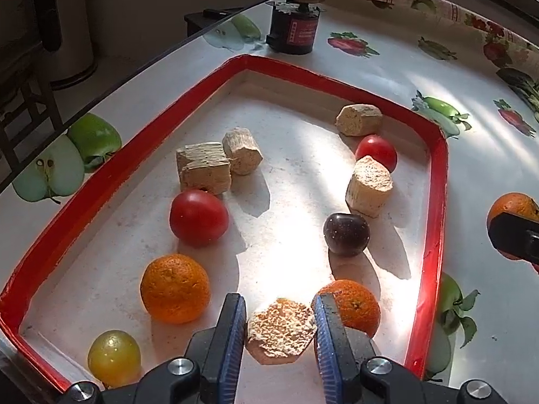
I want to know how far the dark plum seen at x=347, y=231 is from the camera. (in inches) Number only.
7.5
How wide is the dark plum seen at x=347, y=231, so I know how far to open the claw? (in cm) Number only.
2.8
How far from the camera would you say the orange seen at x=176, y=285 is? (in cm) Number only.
14.7
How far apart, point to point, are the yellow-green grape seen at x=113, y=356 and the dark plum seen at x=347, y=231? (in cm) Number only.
14.2
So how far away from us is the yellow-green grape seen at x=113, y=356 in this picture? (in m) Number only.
0.129
